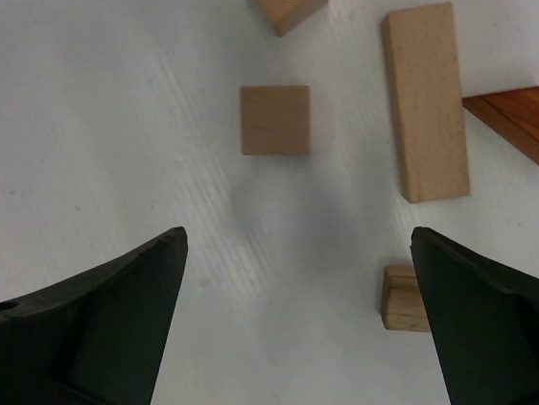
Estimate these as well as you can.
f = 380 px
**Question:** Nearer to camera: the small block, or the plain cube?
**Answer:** the plain cube

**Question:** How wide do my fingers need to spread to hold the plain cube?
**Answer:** 30 mm

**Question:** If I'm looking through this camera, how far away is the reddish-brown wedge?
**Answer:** 161 mm

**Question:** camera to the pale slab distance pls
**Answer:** 175 mm

